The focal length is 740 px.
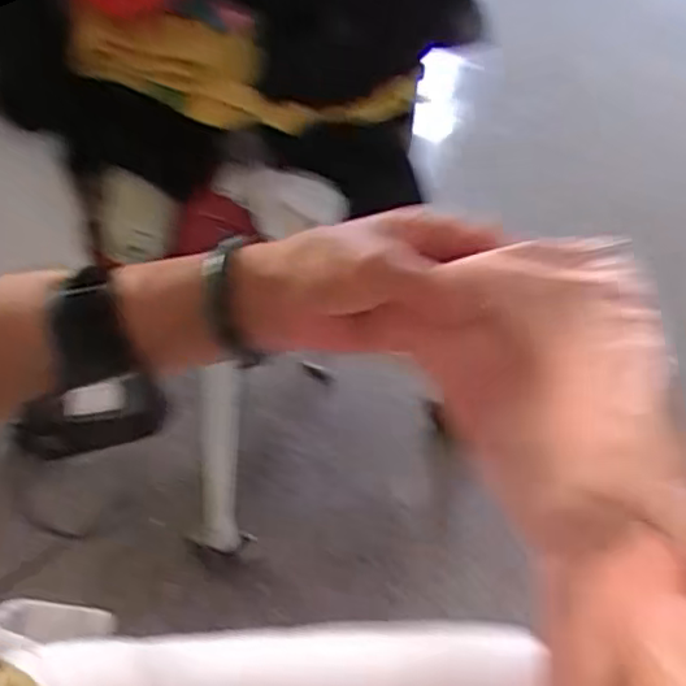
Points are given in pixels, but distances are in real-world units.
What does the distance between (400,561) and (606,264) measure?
0.748m

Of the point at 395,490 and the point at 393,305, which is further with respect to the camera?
the point at 395,490

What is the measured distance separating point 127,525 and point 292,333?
695 millimetres

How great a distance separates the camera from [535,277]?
0.342 meters

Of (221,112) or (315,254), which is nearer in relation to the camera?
(315,254)

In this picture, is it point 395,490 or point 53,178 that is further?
point 395,490

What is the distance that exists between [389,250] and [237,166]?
397mm

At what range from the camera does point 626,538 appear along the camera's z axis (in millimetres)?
301

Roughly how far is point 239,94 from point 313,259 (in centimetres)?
39.8

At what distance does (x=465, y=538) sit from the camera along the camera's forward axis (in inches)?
39.12

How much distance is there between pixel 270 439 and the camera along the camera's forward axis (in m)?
1.168

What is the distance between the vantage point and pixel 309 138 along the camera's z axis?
70.4 cm

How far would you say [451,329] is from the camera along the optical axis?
1.167 feet

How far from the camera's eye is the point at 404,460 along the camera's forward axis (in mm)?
1057

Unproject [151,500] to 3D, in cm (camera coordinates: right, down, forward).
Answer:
(-27.6, 22.7, 107.0)

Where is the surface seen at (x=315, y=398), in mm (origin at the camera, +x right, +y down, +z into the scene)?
(-47, 93, 1243)

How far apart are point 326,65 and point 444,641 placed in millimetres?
700

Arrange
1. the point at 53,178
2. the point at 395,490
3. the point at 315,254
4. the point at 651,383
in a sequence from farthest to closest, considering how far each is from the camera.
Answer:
the point at 395,490 → the point at 53,178 → the point at 315,254 → the point at 651,383

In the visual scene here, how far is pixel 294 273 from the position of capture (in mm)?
372

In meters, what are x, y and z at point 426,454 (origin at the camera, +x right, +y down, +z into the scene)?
(0.120, 0.160, 1.065)

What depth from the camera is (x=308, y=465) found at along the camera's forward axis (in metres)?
1.104

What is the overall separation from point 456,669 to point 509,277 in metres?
0.231

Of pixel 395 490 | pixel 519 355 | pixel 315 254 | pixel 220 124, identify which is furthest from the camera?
pixel 395 490
